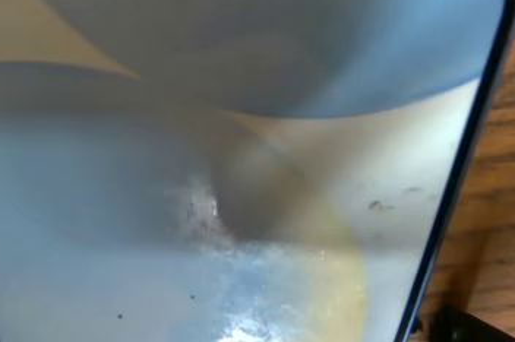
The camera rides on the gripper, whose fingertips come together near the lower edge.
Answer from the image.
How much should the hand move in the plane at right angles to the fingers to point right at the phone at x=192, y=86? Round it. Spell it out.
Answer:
zero centimetres to the left, five centimetres up
